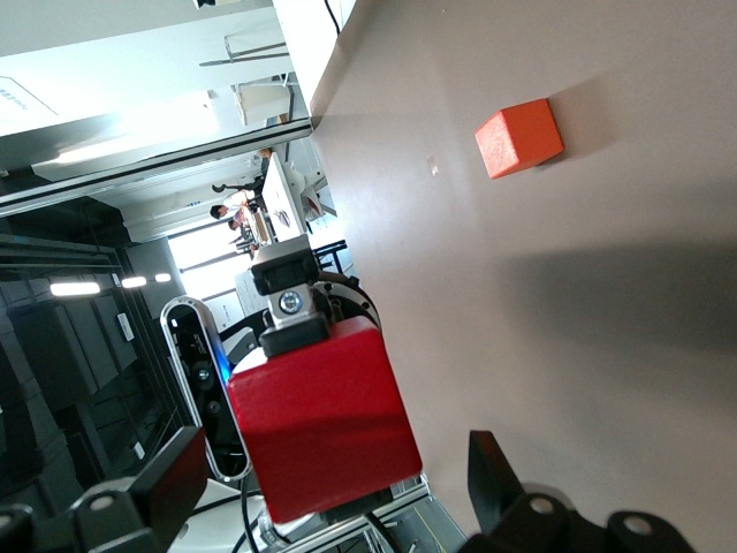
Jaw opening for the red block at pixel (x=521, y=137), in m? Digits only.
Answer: 0.065
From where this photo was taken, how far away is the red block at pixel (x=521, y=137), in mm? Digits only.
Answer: 366
